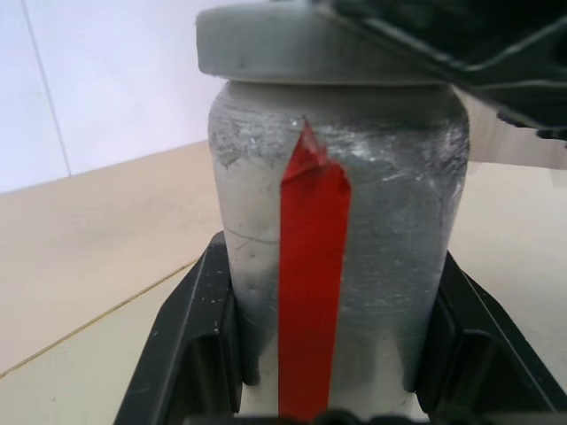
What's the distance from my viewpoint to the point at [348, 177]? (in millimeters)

Its depth is about 53 millimeters.

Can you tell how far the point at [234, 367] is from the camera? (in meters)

The camera is 0.065 meters from the point at [234, 367].

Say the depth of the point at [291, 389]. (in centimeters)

That's 6.3 centimeters.

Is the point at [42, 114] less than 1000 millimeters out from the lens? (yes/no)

Yes.

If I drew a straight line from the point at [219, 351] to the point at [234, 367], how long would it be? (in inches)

Roughly 0.3 inches.

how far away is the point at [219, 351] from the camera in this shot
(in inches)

Looks like 2.3 inches.

